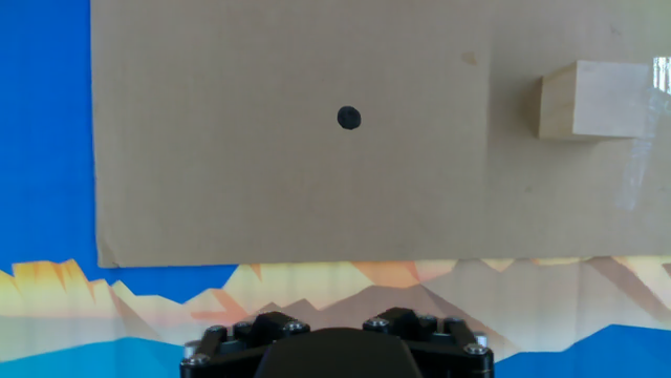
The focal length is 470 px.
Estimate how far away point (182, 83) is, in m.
0.423
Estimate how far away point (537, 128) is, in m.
0.439
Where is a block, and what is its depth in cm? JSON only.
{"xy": [592, 101], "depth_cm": 37.7}
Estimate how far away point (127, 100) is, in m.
0.422
